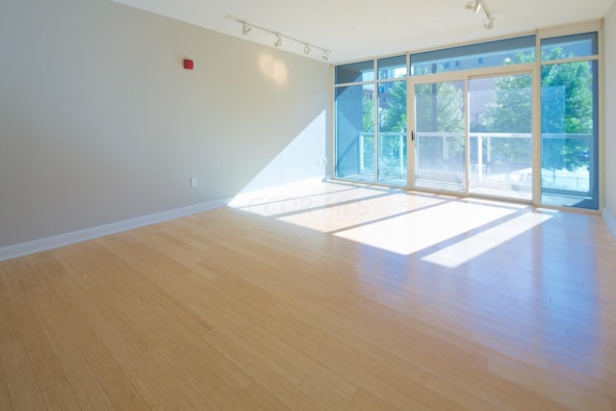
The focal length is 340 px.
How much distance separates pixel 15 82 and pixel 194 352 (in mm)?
3324

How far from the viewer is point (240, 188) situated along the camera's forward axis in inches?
228

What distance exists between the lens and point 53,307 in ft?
8.00

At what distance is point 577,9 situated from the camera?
4109 millimetres

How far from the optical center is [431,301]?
7.89 feet

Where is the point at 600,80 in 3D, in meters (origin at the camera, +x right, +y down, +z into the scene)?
(3.79, -1.62, 4.48)

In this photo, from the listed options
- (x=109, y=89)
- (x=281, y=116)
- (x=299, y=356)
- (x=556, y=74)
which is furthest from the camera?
(x=281, y=116)

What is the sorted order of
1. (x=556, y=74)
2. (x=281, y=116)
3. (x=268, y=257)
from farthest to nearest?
(x=281, y=116), (x=556, y=74), (x=268, y=257)

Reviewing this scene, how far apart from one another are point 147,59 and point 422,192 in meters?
4.85

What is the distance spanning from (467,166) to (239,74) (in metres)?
4.04

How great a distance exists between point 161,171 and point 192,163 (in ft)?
1.62

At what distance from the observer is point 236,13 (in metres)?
4.30

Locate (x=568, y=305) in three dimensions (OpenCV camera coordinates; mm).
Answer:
(1739, 668, 2303)

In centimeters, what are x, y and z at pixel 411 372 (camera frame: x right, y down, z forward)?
(51, 82, 170)

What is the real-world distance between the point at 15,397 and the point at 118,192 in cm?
297

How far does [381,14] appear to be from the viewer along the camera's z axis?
4.35 meters

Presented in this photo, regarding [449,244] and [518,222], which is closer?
[449,244]

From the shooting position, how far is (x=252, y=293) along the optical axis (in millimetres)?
2588

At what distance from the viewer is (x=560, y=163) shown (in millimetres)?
4902

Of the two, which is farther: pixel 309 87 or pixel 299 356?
pixel 309 87

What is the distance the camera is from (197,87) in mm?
4949

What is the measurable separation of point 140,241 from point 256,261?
1.56 meters

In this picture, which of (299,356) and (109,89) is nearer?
(299,356)
